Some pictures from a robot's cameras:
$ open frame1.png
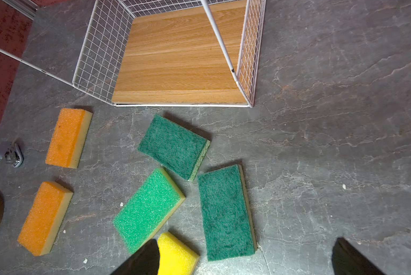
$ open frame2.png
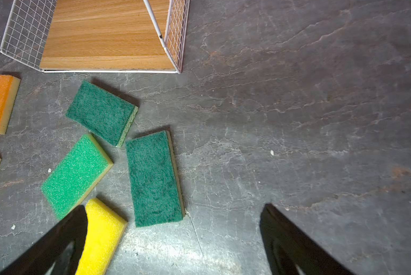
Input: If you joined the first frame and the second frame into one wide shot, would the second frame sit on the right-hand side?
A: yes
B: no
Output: A
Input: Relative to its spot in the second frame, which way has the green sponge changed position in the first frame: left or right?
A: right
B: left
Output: A
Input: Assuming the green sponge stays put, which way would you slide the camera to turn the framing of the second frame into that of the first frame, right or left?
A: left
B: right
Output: A
